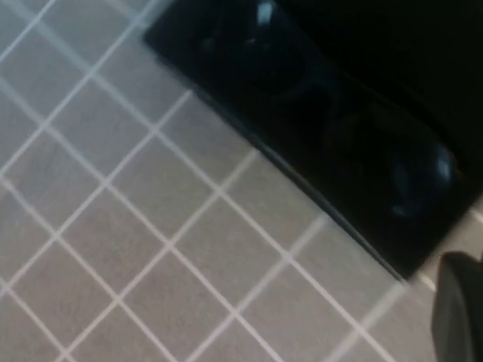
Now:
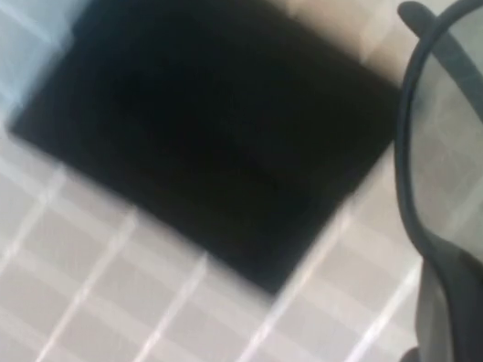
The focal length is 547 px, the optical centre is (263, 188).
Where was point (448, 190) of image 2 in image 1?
out of view
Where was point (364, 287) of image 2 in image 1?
out of view
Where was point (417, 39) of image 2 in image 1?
out of view
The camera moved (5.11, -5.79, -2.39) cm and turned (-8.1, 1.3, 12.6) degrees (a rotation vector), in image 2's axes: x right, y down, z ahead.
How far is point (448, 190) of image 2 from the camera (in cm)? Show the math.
Match in image 1: out of view, so can't triangulate
Depth by eye ≈ 27.6 cm
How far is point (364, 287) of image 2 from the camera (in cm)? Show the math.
Match in image 1: out of view, so can't triangulate
Depth by eye ≈ 28.8 cm
